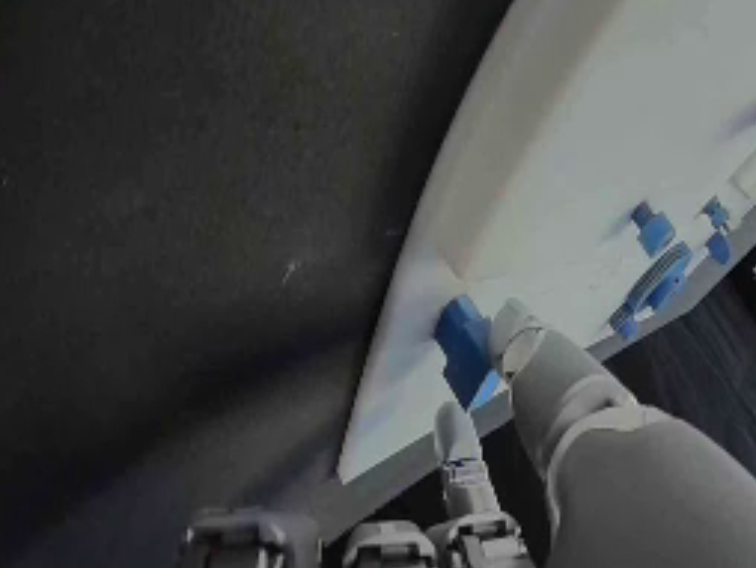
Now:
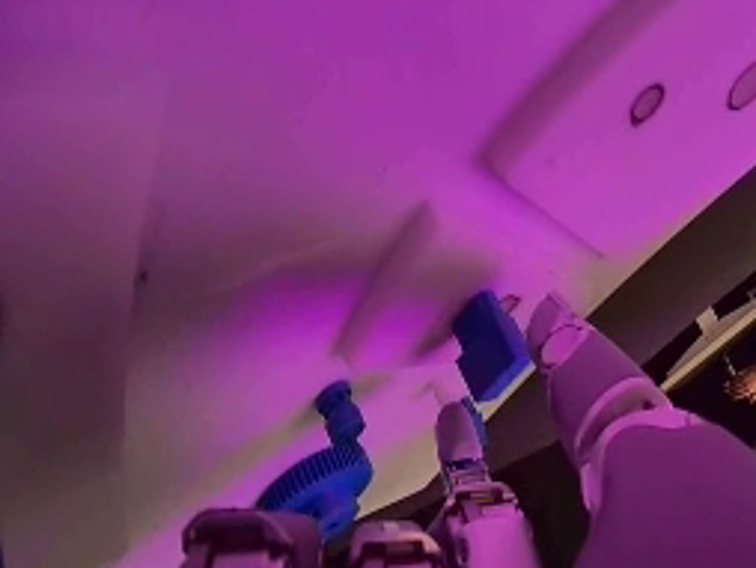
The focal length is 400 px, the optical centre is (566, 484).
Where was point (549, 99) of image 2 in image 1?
out of view
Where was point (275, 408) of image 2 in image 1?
[697, 209]
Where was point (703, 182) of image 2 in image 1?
out of view
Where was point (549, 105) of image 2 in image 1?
out of view
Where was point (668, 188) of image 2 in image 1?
out of view
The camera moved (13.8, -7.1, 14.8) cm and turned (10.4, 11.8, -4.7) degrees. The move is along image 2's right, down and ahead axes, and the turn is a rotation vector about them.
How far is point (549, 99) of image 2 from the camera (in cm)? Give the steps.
Same point in image 1: out of view, so can't triangulate
Depth by eye: about 8.0 cm
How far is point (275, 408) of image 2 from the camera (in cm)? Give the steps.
Same point in image 1: (697, 209)
Lens distortion: too large to triangulate
Depth by eye: about 11.0 cm
